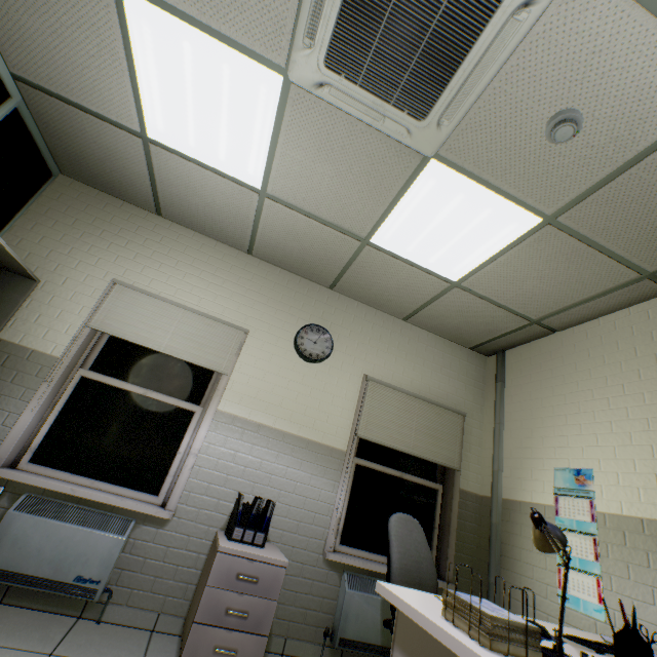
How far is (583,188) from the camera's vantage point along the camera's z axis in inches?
82.7

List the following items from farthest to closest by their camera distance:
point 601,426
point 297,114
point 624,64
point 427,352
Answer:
point 427,352 → point 601,426 → point 297,114 → point 624,64

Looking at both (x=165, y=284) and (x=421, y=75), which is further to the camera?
(x=165, y=284)

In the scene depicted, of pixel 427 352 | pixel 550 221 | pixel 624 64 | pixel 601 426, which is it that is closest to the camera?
pixel 624 64

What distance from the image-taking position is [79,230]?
3.21 metres

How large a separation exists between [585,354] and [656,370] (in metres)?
0.59

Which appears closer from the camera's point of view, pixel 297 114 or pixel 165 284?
pixel 297 114

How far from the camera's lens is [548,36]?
5.02ft

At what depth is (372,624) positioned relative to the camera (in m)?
2.76

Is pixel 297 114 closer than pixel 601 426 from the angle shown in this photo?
Yes

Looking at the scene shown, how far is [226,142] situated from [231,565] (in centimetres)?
302

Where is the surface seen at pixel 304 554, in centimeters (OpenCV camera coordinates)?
(-21, 199, 288)

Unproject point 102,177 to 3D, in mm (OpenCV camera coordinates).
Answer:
(-2204, -1475, 3199)

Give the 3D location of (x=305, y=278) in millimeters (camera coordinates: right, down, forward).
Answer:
(-272, -586, 3865)

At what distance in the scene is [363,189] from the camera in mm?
2539

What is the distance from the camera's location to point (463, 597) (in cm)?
127

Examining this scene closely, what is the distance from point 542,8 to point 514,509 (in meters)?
3.71

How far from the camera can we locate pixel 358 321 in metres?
3.91

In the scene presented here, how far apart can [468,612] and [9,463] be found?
10.5 feet

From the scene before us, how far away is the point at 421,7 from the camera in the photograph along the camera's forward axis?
59.2 inches

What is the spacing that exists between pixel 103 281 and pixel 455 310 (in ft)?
11.7

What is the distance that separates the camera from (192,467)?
9.23ft

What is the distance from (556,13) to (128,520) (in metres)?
4.01
